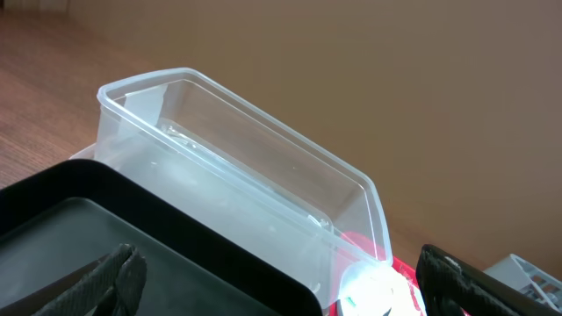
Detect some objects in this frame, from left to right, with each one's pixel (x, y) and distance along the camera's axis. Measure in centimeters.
black tray: [55, 221], 24.3 cm
clear plastic container: [224, 161], 42.8 cm
red plastic object: [363, 242], 31.8 cm

